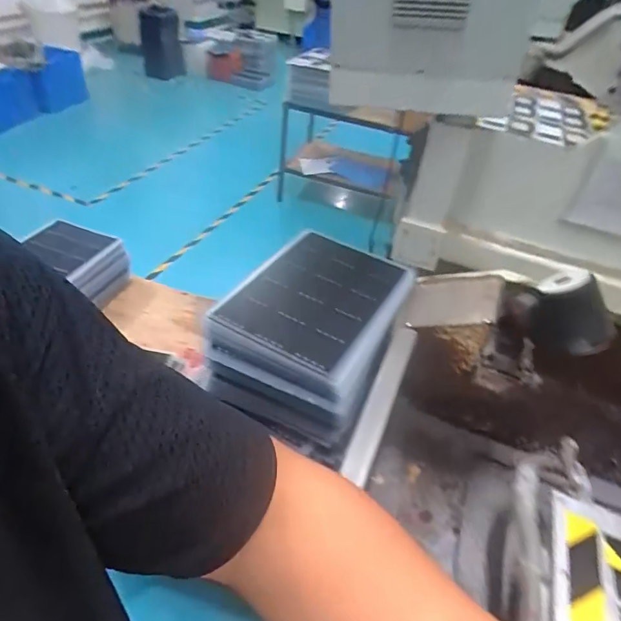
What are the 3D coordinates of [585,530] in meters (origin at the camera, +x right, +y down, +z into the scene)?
(0.348, 0.279, 0.573)

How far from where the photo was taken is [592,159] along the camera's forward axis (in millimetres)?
1087

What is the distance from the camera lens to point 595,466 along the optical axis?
0.839m

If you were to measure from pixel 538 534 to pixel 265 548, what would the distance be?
1.597 ft

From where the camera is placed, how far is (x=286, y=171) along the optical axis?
99.99 inches

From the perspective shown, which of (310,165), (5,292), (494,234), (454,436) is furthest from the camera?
(310,165)

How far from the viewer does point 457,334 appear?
0.611 metres

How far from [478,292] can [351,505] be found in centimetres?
46.3

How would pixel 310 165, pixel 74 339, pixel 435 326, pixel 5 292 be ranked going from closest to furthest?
pixel 5 292, pixel 74 339, pixel 435 326, pixel 310 165

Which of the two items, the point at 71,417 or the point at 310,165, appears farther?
the point at 310,165

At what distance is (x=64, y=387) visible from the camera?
0.194 meters

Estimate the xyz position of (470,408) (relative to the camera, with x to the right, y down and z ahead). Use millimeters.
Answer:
(303, 185, 855)

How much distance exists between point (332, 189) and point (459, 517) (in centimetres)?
204.1

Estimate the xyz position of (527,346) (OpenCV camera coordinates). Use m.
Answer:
(0.341, 0.057, 0.710)

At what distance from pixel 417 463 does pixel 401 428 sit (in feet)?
0.235

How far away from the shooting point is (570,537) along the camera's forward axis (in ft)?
1.870

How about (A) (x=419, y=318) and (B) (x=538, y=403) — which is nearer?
(A) (x=419, y=318)

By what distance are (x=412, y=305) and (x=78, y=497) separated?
559 mm

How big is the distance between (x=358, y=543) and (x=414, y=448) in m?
0.636

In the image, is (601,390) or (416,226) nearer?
(601,390)

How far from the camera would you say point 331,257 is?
712 millimetres

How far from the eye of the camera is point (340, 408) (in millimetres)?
535

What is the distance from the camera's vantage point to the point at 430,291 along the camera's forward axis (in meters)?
0.700
